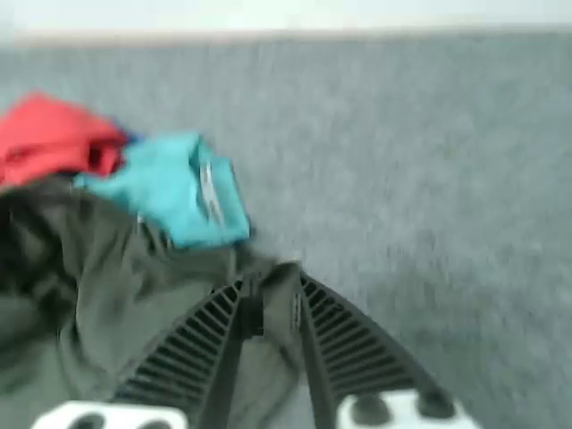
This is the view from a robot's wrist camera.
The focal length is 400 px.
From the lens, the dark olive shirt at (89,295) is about 27 cm away.
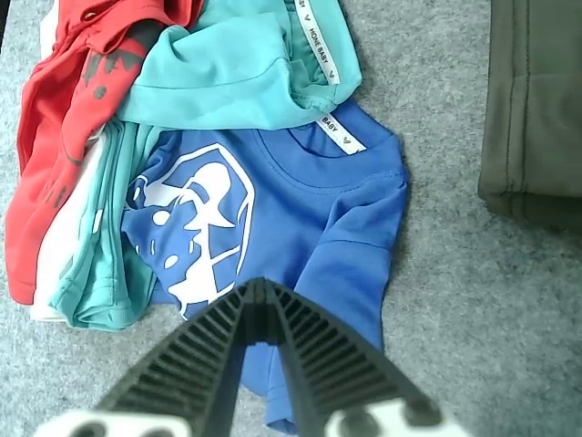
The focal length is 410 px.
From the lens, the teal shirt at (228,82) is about 27 cm away.
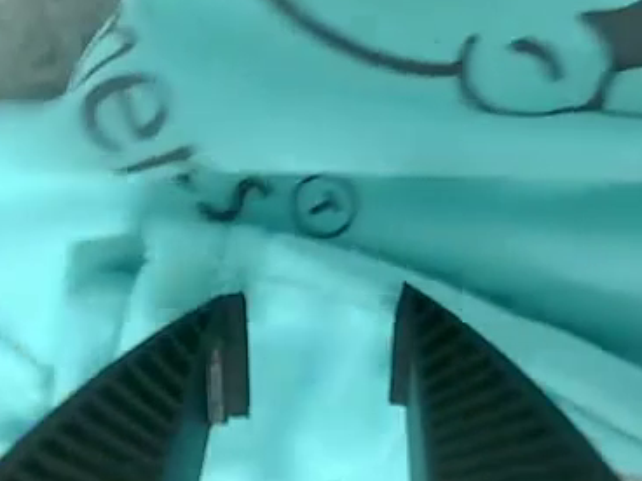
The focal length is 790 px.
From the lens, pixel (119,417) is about 10 cm away.
